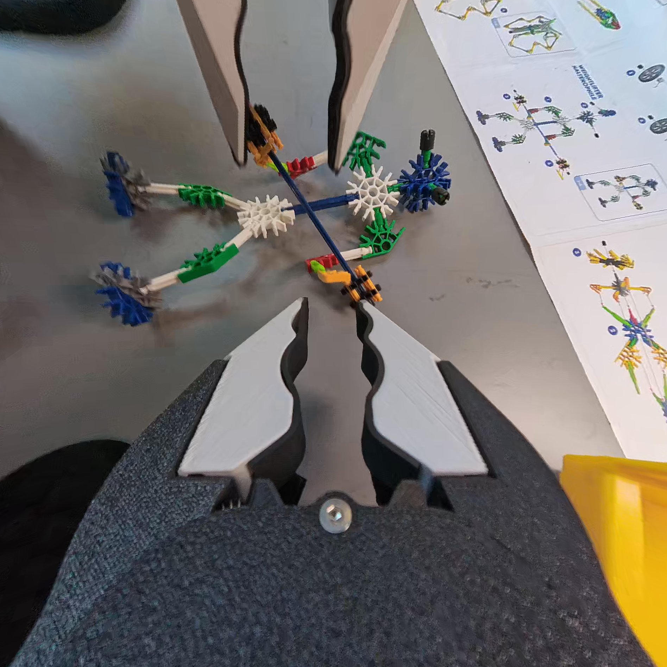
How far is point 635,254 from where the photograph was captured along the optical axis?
21.3 cm

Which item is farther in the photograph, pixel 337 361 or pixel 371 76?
pixel 337 361

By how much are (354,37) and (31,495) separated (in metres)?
0.249

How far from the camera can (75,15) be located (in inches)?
9.69

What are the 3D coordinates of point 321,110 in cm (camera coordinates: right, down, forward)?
(-1.0, -19.0, 24.2)

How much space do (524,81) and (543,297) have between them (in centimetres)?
21.7

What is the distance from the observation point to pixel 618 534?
114mm

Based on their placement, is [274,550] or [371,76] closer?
[274,550]

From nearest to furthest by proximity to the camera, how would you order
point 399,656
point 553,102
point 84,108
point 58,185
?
point 399,656 < point 58,185 < point 84,108 < point 553,102

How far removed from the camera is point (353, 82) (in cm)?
11.5

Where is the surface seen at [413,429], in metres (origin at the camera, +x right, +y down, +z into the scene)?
(0.021, 0.024, 0.072)

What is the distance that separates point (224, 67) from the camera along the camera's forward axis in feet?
0.336

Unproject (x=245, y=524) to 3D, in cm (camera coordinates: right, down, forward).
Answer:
(-1.6, 3.4, 5.1)

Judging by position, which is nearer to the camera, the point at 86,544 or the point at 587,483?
the point at 86,544

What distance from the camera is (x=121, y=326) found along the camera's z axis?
0.185m

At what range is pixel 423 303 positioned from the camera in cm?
19.7

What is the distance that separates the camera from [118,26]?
0.850ft

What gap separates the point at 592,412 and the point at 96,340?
320 millimetres

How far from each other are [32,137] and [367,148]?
0.851 feet

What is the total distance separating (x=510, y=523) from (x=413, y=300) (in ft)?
0.516

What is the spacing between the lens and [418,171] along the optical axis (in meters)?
0.198

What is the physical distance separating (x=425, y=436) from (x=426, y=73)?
1.086ft

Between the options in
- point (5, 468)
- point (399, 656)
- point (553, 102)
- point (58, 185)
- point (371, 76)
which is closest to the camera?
point (399, 656)
